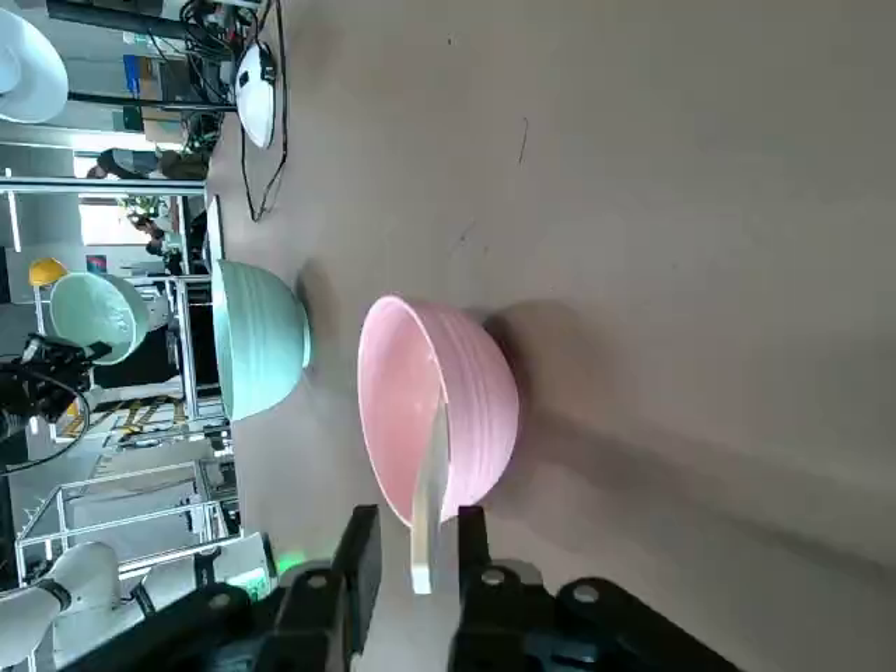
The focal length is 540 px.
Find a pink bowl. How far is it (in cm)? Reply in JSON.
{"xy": [412, 353], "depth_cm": 32.3}
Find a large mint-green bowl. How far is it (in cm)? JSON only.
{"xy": [262, 332], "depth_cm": 59.5}
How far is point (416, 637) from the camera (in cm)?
44.4
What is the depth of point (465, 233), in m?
0.314
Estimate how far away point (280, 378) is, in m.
0.624
